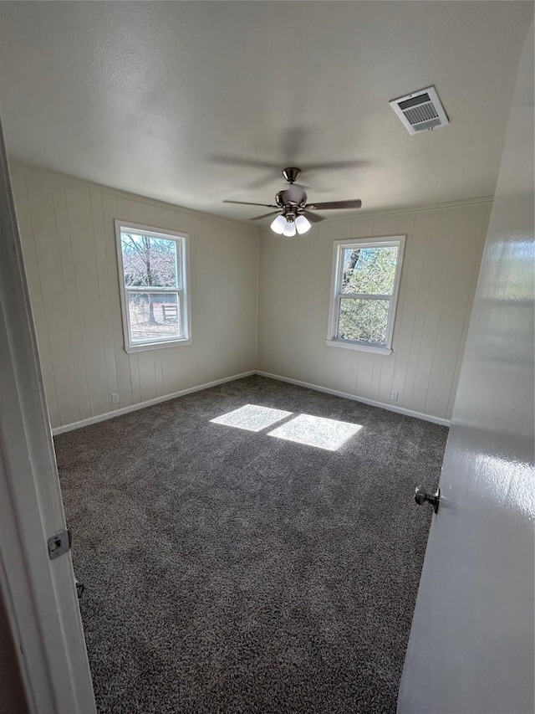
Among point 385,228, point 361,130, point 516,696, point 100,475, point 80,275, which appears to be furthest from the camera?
point 385,228

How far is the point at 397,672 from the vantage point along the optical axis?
3.93 ft

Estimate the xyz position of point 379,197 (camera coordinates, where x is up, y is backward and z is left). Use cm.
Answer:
(165, -303, -117)

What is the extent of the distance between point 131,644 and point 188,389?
307cm

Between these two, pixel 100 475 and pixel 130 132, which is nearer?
pixel 130 132

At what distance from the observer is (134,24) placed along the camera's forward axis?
3.71ft

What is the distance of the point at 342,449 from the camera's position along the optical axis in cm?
285

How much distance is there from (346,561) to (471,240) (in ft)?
10.5

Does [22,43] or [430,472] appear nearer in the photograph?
[22,43]

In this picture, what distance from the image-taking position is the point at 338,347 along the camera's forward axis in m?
4.16

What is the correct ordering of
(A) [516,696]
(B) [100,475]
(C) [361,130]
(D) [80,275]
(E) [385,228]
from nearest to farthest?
(A) [516,696] → (C) [361,130] → (B) [100,475] → (D) [80,275] → (E) [385,228]

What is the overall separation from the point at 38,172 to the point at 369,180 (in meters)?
2.89

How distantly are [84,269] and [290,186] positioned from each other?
2.18 m

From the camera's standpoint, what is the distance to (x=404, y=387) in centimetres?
368

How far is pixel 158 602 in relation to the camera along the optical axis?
4.71ft

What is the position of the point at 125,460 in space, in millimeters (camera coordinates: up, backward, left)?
(-915, -2572, 1251)

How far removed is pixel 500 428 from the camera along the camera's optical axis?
50 cm

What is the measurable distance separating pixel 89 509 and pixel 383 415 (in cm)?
315

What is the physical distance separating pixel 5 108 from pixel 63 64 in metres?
0.59

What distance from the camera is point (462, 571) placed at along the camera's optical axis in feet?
1.99

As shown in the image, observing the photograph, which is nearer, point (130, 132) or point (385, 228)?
point (130, 132)

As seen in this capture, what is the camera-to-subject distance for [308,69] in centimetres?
131

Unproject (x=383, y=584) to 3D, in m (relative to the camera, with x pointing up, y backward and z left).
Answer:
(-1.21, -1.55, -0.62)
